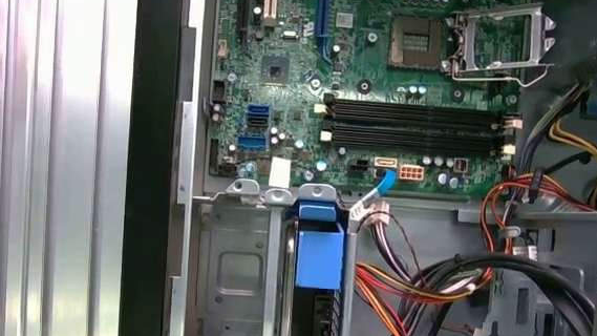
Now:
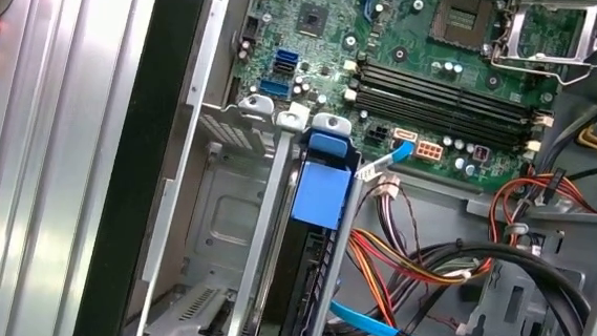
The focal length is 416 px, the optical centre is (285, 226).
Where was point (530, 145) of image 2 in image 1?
[505, 149]
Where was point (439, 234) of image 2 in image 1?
[436, 247]
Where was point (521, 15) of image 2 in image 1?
[471, 28]
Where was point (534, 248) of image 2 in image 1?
[530, 248]
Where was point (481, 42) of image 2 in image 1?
[438, 60]
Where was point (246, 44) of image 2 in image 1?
[217, 107]
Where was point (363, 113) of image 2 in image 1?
[341, 150]
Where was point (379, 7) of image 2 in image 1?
[336, 48]
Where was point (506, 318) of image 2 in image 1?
[517, 320]
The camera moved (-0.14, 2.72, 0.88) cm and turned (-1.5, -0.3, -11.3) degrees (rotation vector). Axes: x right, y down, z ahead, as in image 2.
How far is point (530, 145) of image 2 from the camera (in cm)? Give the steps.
Same point in image 1: (505, 149)
Lens distortion: small
Without the rotation = (505, 149) rotated by (1.5, 0.3, 11.3) degrees = (521, 183)
Shift in y = 183 − 145 = 38 px
Pixels from centre = 183 − 226 = -43 px
Depth = (focal length × move down − pixels from centre × move ahead) ÷ shift = (416 × 2.72 − (-43) × 0.88) ÷ 38 = (1131.52 − (-37.84)) ÷ 38 = 1169.36 ÷ 38 = 30.8 cm
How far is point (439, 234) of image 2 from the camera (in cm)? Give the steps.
Same point in image 1: (436, 247)
Lens distortion: small
Without the rotation = (436, 247) rotated by (1.5, 0.3, 11.3) degrees = (432, 266)
Shift in y = 266 − 234 = 32 px
Pixels from centre = 266 − 226 = 40 px
Depth = (focal length × move down − pixels from centre × move ahead) ÷ shift = (416 × 2.72 − 40 × 0.88) ÷ 32 = (1131.52 − 35.2) ÷ 32 = 1096.32 ÷ 32 = 34.3 cm
